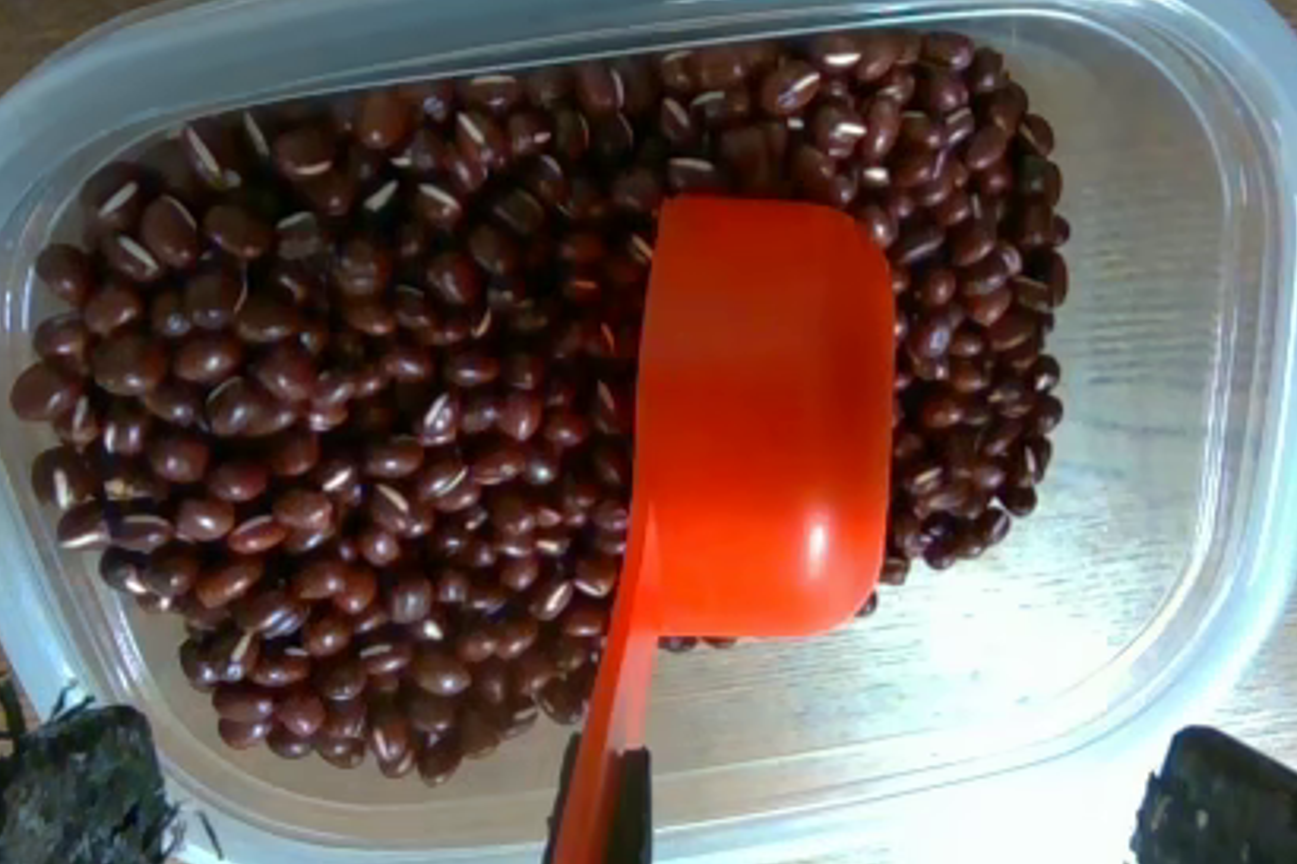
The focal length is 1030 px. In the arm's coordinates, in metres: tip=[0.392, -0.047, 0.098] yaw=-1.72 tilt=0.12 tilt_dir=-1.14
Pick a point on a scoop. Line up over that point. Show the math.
Scoop: pixel (763, 381)
Spot straight below the gripper: (634, 527)
Error right in the image ≈ 0.013 m
Error up in the image ≈ 0.026 m
Image right, in the arm's axes = (cos(yaw), sin(yaw)) = (cos(-1.72), sin(-1.72)) = (-0.149, -0.989)
Image up, in the arm's axes = (-sin(yaw), cos(yaw)) = (0.989, -0.149)
Move = error right · image right + error up · image up = 0.013 · (-0.149, -0.989) + 0.026 · (0.989, -0.149) = (0.024, -0.017) m
New position = tip + move = (0.392, -0.047) + (0.024, -0.017) = (0.416, -0.064) m
Length of the move = √(0.024² + (-0.017)²) = 0.029 m
Lined up already (within 0.02 m)? 0.029 ≥ 0.02, so no
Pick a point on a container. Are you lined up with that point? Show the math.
Container: pixel (998, 701)
Spot straight below the gripper: (634, 527)
Error right in the image ≈ 0.085 m
Error up in the image ≈ -0.080 m
Image right, in the arm's axes = (cos(yaw), sin(yaw)) = (cos(-1.72), sin(-1.72)) = (-0.149, -0.989)
Image up, in the arm's axes = (-sin(yaw), cos(yaw)) = (0.989, -0.149)
Move = error right · image right + error up · image up = 0.085 · (-0.149, -0.989) + (-0.080) · (0.989, -0.149) = (-0.092, -0.072) m
New position = tip + move = (0.392, -0.047) + (-0.092, -0.072) = (0.300, -0.119) m
Length of the move = √((-0.092)² + (-0.072)²) = 0.117 m
Lined up (within 0.02 m)? 0.117 ≥ 0.02, so no
